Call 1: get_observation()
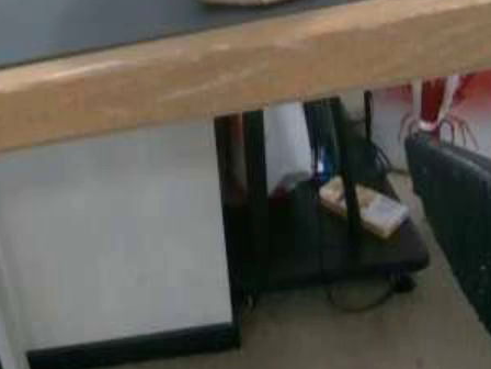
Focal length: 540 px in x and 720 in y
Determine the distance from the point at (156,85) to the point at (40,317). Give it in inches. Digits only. 37.8
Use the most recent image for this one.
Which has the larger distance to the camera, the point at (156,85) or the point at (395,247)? point at (395,247)
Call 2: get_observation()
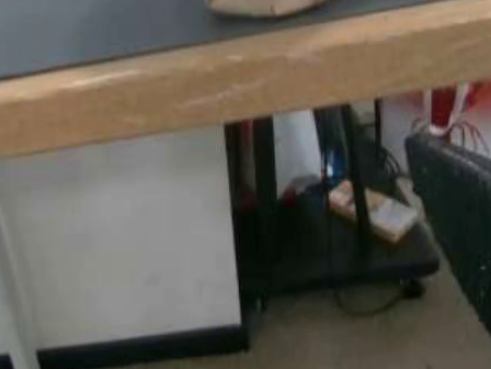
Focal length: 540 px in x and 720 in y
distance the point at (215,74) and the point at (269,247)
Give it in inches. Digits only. 39.2
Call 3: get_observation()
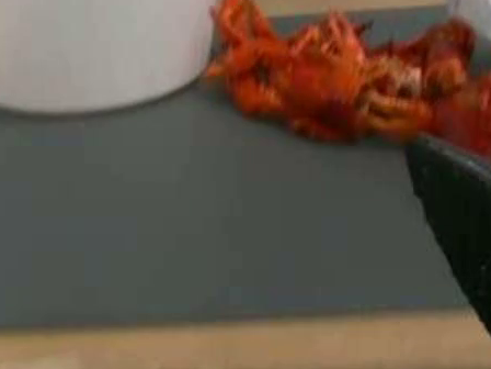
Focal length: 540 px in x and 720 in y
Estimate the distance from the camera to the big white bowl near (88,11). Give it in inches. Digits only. 12.0
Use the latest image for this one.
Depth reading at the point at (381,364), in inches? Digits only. 7.1
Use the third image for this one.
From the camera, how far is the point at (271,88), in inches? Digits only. 12.8
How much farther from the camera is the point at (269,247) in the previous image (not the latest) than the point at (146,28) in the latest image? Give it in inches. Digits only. 34.7
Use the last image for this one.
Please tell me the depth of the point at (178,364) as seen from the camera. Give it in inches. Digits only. 6.9
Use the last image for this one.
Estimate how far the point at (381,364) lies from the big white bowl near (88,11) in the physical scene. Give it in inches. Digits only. 8.6
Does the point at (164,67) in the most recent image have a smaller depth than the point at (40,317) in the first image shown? Yes.
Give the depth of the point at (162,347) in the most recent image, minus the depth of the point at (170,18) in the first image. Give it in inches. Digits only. -2.4
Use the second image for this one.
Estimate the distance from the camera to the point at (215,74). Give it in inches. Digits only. 8.8
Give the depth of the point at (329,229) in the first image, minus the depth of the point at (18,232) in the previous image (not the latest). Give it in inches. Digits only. 10.5
